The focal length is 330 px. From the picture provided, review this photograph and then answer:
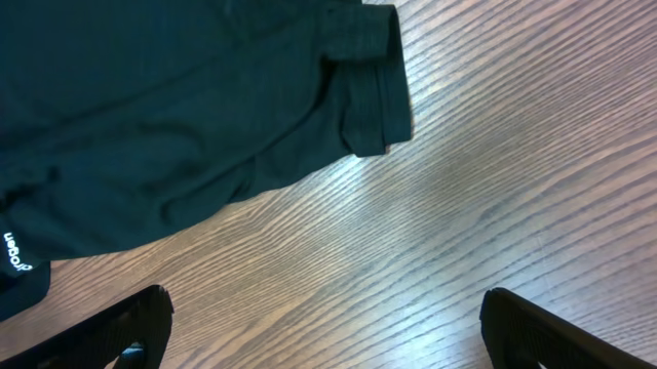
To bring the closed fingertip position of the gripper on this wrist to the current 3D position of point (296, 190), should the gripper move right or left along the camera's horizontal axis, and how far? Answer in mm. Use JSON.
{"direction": "left", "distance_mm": 25}

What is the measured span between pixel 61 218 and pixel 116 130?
0.12m

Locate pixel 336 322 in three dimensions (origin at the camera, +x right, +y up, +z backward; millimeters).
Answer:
(10, -125, -298)

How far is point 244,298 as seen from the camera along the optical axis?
0.32m

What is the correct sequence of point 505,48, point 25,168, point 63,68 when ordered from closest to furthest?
point 505,48
point 63,68
point 25,168

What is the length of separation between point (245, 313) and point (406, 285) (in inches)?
6.12

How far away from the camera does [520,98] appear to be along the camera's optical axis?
0.760 feet

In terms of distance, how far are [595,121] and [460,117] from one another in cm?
8.7

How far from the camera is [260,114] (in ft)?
0.92

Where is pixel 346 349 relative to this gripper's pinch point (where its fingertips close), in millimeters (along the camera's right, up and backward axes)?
(19, -115, -205)

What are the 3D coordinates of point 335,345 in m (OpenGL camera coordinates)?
(0.009, -0.148, -0.302)

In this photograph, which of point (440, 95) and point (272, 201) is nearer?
point (440, 95)

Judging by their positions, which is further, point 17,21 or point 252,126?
point 17,21

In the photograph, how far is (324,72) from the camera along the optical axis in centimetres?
26.0

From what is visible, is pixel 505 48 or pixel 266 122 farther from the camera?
pixel 266 122

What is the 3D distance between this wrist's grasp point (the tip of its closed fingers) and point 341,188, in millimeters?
183

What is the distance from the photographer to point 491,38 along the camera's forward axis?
229 millimetres

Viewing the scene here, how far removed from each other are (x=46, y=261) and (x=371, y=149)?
1.225 ft

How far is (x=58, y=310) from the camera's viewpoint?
38.3 cm

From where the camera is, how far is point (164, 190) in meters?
0.31

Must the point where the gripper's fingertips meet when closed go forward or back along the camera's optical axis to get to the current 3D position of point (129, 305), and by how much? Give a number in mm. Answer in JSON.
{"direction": "back", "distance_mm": 18}

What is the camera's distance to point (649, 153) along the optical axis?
0.22 metres

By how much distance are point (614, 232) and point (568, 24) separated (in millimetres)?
147

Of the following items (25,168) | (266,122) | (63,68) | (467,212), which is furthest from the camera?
(25,168)

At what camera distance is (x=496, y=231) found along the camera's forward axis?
0.25 metres

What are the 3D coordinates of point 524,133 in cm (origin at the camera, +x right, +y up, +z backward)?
(14.1, 3.5, -23.5)

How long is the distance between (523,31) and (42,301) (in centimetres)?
55.1
